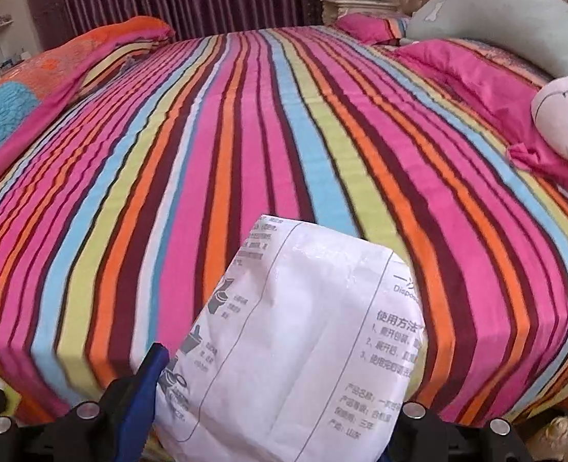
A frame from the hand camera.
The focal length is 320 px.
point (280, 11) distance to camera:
90.7 in
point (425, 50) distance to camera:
26.7 in
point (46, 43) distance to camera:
78.0 in
